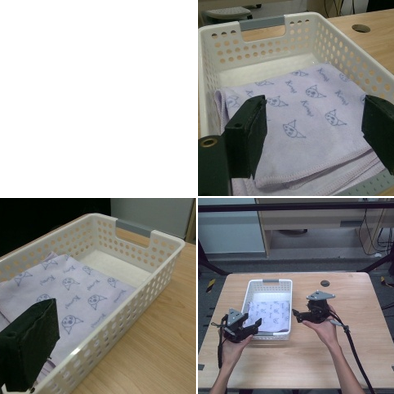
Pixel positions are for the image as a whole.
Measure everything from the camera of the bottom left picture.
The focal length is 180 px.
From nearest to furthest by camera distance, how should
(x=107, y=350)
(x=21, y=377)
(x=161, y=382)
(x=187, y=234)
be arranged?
(x=21, y=377), (x=161, y=382), (x=107, y=350), (x=187, y=234)

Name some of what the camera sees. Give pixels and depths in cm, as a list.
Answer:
- cloth [65,289]: 29.3 cm

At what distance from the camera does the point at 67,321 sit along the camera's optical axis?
0.253 metres

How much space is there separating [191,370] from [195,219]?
133.3cm

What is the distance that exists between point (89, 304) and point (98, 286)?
0.039 metres

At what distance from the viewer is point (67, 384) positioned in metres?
0.191

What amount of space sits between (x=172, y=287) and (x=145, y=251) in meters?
0.083

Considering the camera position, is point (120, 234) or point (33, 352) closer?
point (33, 352)

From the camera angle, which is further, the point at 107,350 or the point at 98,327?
the point at 107,350

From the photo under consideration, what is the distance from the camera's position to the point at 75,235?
359mm

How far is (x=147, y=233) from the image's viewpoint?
0.298 meters

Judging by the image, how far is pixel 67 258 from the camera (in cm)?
34.5

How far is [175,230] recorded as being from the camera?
1309 mm

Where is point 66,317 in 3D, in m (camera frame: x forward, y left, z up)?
(0.258, 0.044, -0.031)

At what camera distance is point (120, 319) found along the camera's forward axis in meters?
0.216

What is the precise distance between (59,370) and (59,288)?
0.162m

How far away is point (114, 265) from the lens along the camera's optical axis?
1.209 feet

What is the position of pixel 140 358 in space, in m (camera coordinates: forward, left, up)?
(0.231, -0.057, -0.083)
